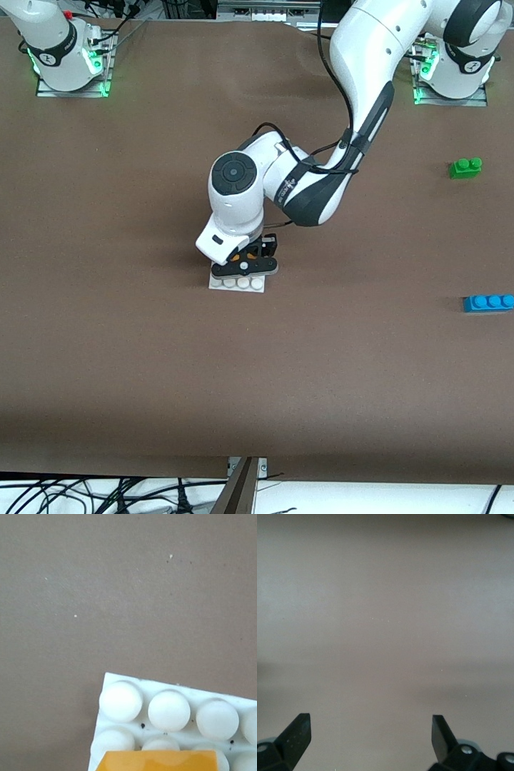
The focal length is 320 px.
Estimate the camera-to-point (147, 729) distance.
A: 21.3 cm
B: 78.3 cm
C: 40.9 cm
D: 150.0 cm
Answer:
A: 21.3 cm
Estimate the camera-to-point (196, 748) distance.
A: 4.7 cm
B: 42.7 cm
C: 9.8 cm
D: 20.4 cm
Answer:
D: 20.4 cm
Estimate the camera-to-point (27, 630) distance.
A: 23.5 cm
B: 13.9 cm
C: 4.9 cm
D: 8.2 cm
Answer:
A: 23.5 cm
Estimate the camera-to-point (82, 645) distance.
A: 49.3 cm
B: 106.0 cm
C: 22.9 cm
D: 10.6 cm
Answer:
C: 22.9 cm
